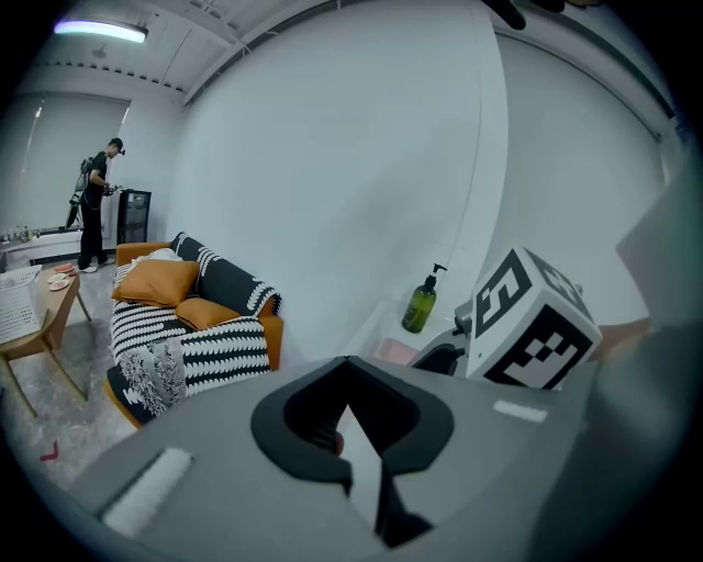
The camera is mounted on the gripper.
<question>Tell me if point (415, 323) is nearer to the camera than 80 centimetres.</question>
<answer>Yes</answer>
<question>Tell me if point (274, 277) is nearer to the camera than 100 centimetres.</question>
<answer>Yes</answer>
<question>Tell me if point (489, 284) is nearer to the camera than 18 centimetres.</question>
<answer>Yes</answer>
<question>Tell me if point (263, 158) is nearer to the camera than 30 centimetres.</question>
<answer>No</answer>
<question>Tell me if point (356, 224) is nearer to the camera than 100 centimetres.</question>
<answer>Yes</answer>
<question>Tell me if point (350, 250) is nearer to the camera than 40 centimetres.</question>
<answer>No</answer>
